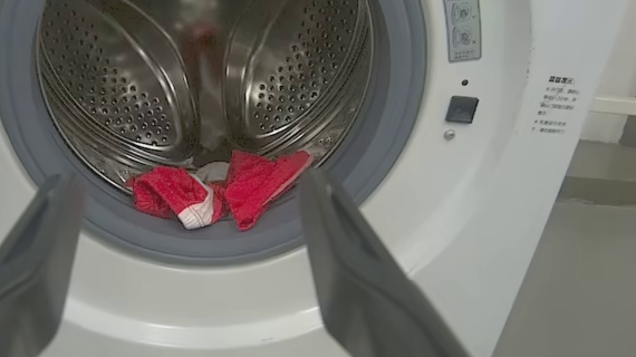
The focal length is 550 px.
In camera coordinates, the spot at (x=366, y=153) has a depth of 462 mm.
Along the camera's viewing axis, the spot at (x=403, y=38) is 416 mm out.
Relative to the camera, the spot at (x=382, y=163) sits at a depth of 468 mm.
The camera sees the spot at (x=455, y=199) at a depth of 500 mm.
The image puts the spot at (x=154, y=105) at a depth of 755 mm.
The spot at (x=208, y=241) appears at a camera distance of 476 mm.
